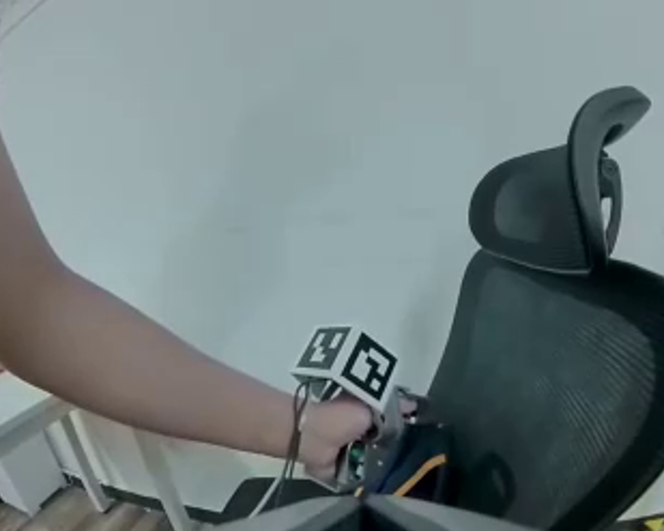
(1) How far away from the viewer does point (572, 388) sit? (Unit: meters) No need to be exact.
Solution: 0.19 m
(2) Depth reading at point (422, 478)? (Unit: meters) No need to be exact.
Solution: 0.35 m
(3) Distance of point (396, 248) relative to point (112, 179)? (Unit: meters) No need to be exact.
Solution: 0.87 m
